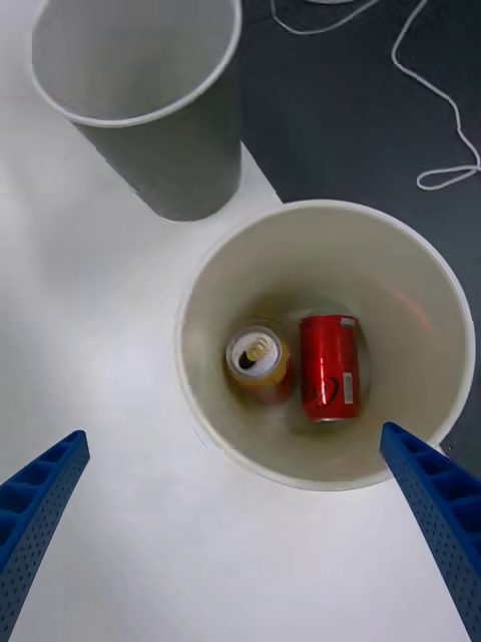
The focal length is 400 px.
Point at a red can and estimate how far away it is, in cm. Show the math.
Position in the image: (330, 366)
Endpoints: (329, 316), (330, 420)
Size in the image = √((330 − 329)² + (420 − 316)²) = 104 px
True size ≈ 11.3 cm
Distance = focal length × true size ÷ size in the image = 400 × 11.3 ÷ 104 = 43.5 cm
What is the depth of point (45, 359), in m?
0.545
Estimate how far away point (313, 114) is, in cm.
144.4
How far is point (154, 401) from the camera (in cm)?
51.6
